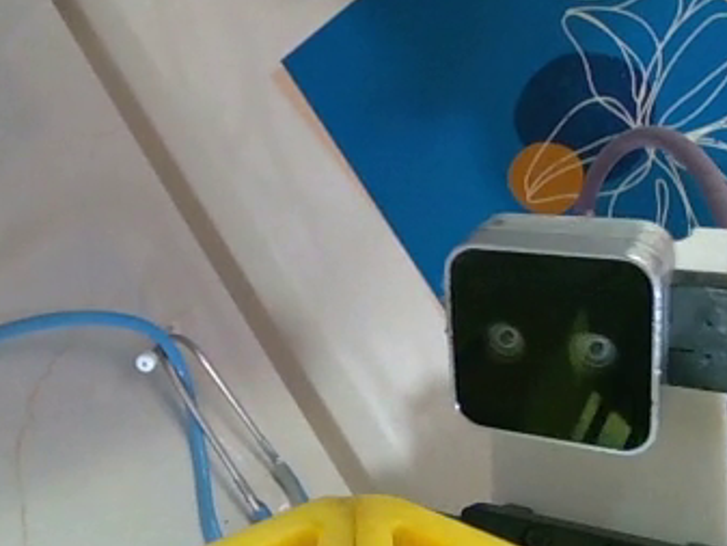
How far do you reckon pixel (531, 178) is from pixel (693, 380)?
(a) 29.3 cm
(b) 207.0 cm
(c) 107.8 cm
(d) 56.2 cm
(d)
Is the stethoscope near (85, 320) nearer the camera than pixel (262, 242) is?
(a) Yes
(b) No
(a)
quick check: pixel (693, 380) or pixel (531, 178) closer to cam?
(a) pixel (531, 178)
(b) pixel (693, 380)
(b)
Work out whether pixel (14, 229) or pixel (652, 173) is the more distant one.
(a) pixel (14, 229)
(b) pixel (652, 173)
(b)
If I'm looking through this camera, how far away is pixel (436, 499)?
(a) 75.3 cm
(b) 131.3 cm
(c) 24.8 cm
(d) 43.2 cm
(a)
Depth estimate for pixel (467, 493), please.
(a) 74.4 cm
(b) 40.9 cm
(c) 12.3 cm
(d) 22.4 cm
(a)
